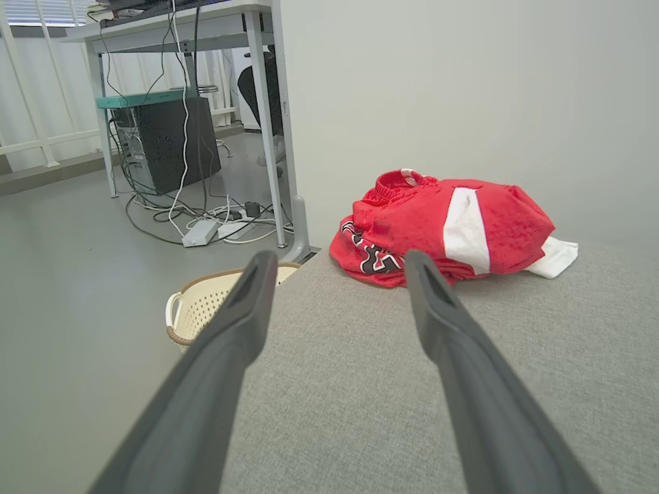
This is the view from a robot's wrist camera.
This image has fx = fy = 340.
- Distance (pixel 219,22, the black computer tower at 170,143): 96 cm
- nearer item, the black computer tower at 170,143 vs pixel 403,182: pixel 403,182
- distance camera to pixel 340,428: 23 cm
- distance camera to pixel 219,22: 102 cm
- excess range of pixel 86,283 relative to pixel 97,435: 49 cm
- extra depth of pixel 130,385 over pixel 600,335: 49 cm
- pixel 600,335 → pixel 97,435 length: 83 cm
